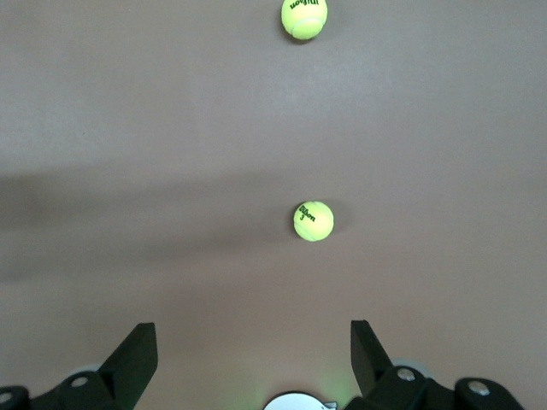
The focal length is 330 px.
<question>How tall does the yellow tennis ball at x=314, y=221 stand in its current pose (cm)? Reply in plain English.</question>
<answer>The yellow tennis ball at x=314, y=221 stands 6.2 cm high.</answer>
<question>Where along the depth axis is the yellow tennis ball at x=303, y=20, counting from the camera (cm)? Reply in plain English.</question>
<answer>The scene depth at the yellow tennis ball at x=303, y=20 is 47.4 cm.</answer>
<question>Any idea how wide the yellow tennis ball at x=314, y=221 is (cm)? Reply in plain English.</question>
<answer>In reality, the yellow tennis ball at x=314, y=221 is 6.7 cm wide.</answer>
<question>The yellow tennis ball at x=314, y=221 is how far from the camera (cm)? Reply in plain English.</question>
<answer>The yellow tennis ball at x=314, y=221 appears at a camera distance of 54.1 cm.</answer>
